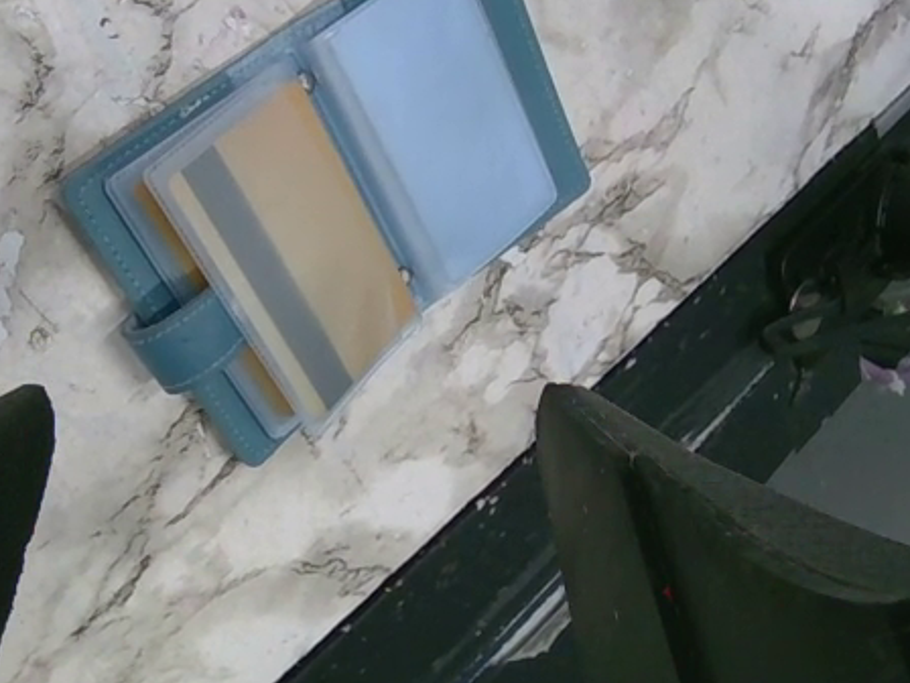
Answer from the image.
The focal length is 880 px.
Operator: Looking at the card holder at (403,68), how wide is it? Round it. Tell me briefly.
Robot: Maybe 10 centimetres.
